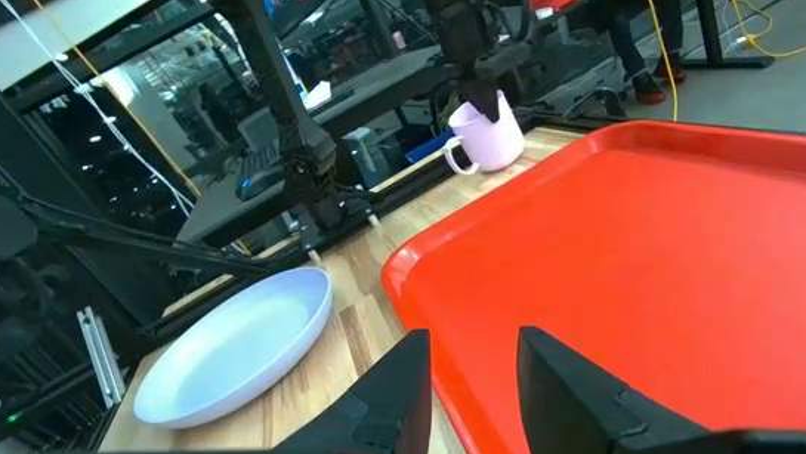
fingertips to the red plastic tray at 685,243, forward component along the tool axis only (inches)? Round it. 10in
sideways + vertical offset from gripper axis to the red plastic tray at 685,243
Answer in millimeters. 194mm to the right, then 61mm down
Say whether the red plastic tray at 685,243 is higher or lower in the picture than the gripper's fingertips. higher
